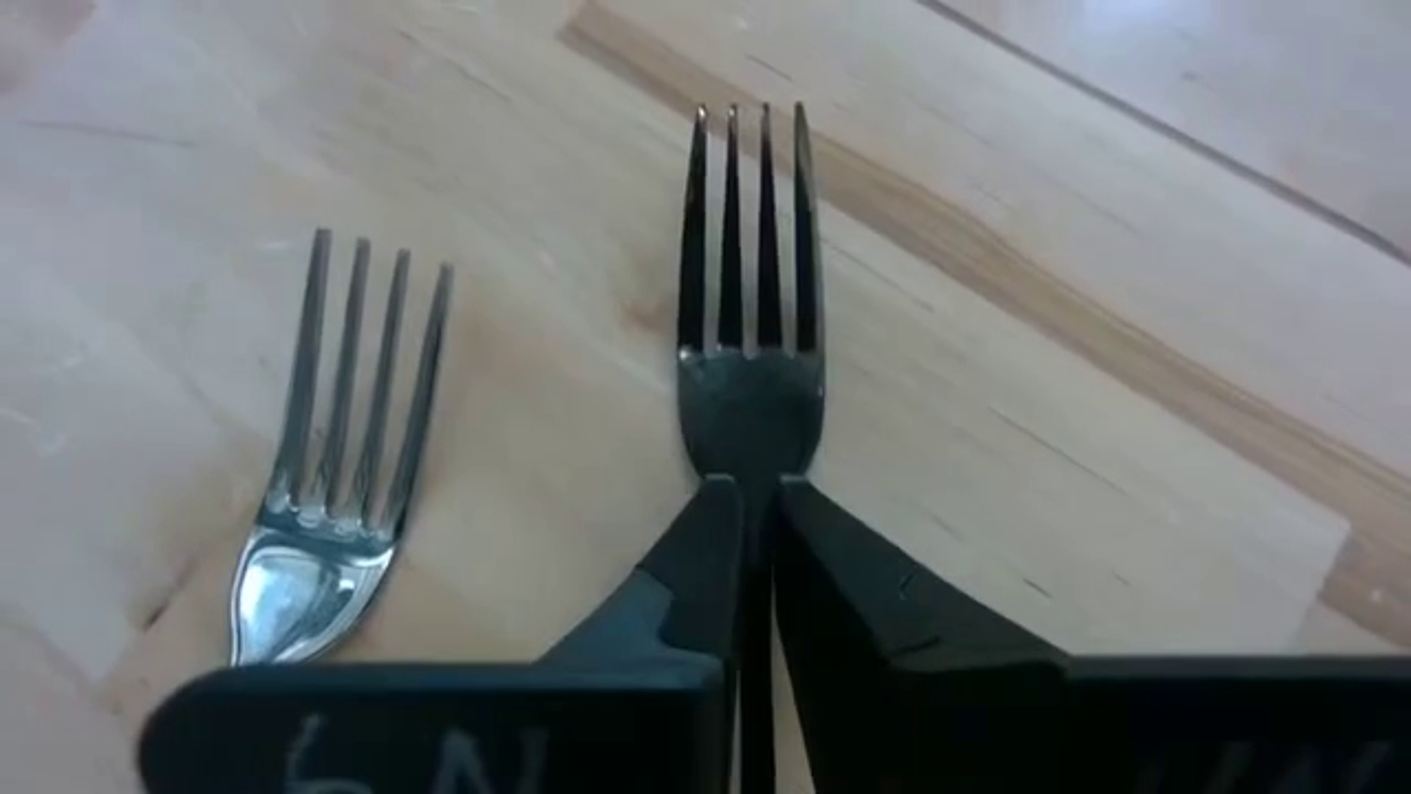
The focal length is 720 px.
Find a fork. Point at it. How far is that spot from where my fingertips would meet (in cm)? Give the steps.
Where the fingertips would meet: at (770, 517), depth ≈ 10.9 cm
Fork: at (746, 389), depth ≈ 10.5 cm
Ahead = object depth - fingertip depth = 10.5 - 10.9 = -0.4 cm
Right of the fingertips ≈ -0.4 cm
Down from the fingertips ≈ -1.9 cm
Distance = sqrt(ahead^2 + right^2 + down^2) = sqrt((-0.4)^2 + (-0.4)^2 + (-1.9)^2) = 2.0 cm
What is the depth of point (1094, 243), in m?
0.105
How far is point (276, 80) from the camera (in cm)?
11.9
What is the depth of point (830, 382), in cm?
10.4
